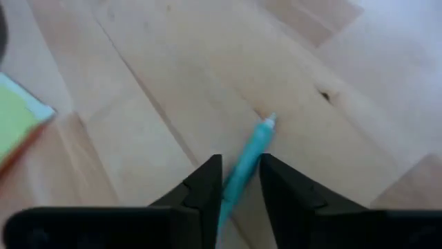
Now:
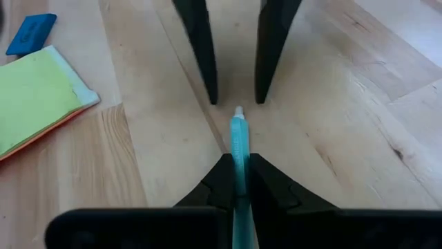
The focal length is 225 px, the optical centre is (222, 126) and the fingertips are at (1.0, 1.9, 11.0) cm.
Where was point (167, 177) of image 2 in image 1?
[132, 169]
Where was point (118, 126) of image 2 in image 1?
[77, 131]
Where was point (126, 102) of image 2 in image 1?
[79, 108]
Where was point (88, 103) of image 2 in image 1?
[45, 117]
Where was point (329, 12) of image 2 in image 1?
out of view
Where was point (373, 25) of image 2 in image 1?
out of view
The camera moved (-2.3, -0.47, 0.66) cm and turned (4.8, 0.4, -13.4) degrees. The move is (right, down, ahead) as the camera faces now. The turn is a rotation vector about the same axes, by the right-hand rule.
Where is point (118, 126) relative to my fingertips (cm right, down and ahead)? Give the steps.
Same point in image 1: (77, 131)
Lens distortion: small
Without the rotation = (77, 131) rotated by (-4.8, -0.4, 13.4) degrees = (76, 116)
Disparity in x = 76 − 118 = -42 px
Pixels from centre = 76 − 222 = -146 px
Depth = (focal length × move right − pixels from centre × move ahead) / disparity = (225 × (-2.3) − (-146) × 0.66) / (-42) = (-517.5 − (-96.36)) / (-42) = -421.14 / (-42) = 10.0 cm
Right of the camera = (x − centre x) × depth / focal length = (118 − 222) × 10.0 / 225 = -4.6 cm
Down from the camera = (y − centre y) × depth / focal length = (126 − 126) × 10.0 / 225 = 0.0 cm
From the fingertips = (right, down, depth) − fingertips = (-4.6, 0.0, 10.0) − (1.0, 1.9, 11.0) = (-5.6, -1.9, -1.0) cm
If I closed now, would that point be between the fingertips? no
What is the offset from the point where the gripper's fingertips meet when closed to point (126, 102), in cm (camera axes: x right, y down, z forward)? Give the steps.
Same point in image 1: (79, 108)
Lens distortion: small
Without the rotation = (79, 108) rotated by (-4.8, -0.4, 13.4) degrees = (84, 94)
Disparity in x = 84 − 126 = -42 px
Pixels from centre = 84 − 222 = -138 px
Depth = (focal length × move right − pixels from centre × move ahead) / disparity = (225 × (-2.3) − (-138) × 0.66) / (-42) = (-517.5 − (-91.08)) / (-42) = -426.42 / (-42) = 10.2 cm
Right of the camera = (x − centre x) × depth / focal length = (126 − 222) × 10.2 / 225 = -4.4 cm
Down from the camera = (y − centre y) × depth / focal length = (102 − 126) × 10.2 / 225 = -1.1 cm
From the fingertips = (right, down, depth) − fingertips = (-4.4, -1.1, 10.2) − (1.0, 1.9, 11.0) = (-5.4, -3.0, -0.8) cm
If I closed now, would that point be between the fingertips? no
